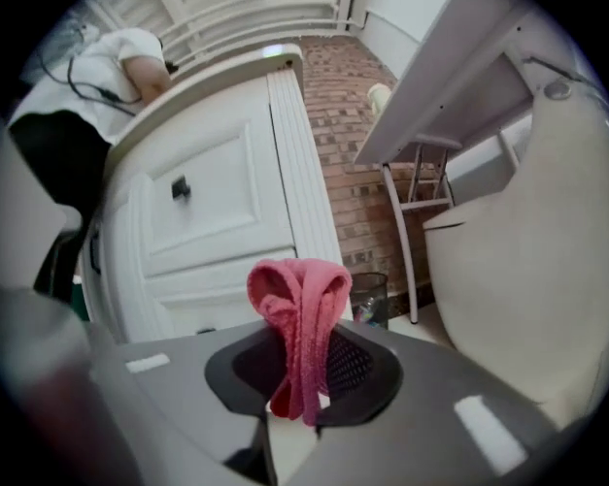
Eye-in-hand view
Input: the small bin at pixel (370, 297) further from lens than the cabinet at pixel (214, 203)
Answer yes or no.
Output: yes
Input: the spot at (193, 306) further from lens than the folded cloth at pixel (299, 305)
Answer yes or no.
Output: yes
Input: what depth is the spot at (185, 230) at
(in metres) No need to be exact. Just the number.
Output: 0.19
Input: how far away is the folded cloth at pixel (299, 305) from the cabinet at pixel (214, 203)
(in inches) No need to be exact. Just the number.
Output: 7
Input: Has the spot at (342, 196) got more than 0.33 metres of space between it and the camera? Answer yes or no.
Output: yes
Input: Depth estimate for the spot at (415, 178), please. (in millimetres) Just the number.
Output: 475
